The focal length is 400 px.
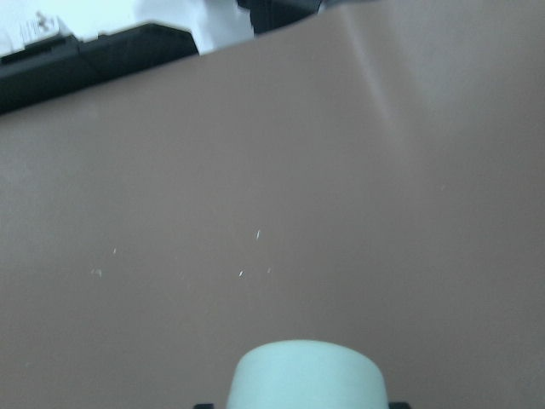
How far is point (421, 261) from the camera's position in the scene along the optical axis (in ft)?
1.293

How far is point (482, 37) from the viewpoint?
42.4 centimetres

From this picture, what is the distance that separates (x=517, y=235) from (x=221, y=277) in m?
0.298

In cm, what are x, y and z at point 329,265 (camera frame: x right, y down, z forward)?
(5.6, 5.9, 39.8)

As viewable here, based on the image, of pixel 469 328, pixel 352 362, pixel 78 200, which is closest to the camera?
pixel 352 362

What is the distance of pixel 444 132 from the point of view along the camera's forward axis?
412 millimetres

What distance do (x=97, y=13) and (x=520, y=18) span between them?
1.757 ft

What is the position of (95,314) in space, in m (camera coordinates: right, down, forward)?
(-0.179, 0.109, 0.401)

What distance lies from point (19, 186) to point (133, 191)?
0.126m

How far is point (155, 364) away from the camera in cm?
39.1

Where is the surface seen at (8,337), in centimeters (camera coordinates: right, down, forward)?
(-27.0, 13.4, 40.2)

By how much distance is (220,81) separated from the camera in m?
0.432

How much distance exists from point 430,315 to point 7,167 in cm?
46.9

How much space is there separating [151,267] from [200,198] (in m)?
0.086

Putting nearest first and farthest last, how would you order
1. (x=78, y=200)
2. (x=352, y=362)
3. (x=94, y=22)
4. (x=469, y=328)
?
(x=352, y=362)
(x=469, y=328)
(x=78, y=200)
(x=94, y=22)

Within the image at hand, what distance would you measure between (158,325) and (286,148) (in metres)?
0.222

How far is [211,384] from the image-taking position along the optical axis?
0.385 metres

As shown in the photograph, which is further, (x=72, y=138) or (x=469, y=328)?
(x=72, y=138)

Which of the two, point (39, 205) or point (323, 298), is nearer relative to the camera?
point (323, 298)

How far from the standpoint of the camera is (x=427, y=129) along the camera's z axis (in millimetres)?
413

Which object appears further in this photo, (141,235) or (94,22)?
(94,22)

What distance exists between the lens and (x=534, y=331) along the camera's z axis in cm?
37.9

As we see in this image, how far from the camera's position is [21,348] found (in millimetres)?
399
